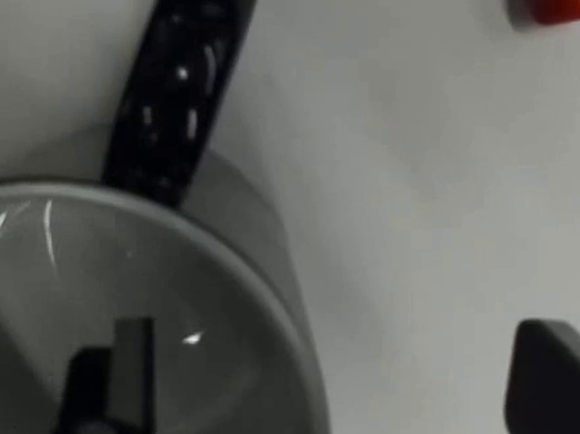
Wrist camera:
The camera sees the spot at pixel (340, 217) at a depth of 9 in.
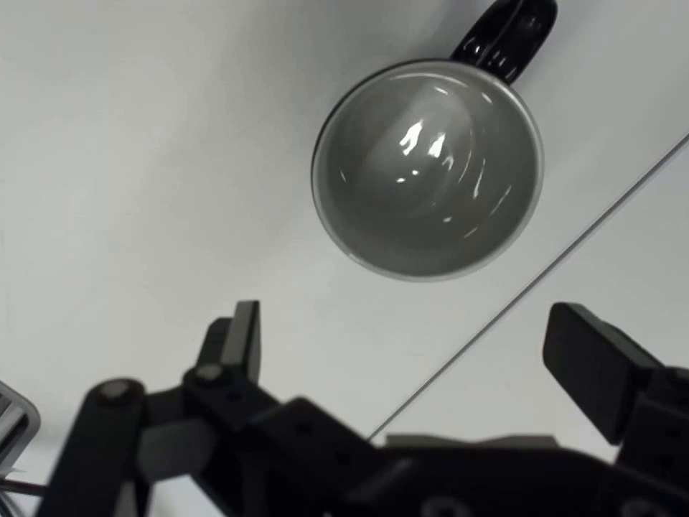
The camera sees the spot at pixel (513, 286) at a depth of 12 in.
